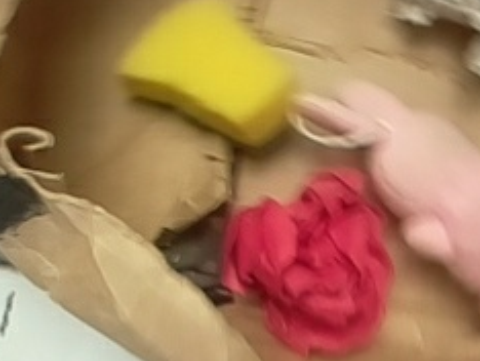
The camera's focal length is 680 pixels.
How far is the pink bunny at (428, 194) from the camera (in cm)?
21.4
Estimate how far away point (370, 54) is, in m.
0.257
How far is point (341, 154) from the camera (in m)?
0.242
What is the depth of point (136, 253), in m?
0.140
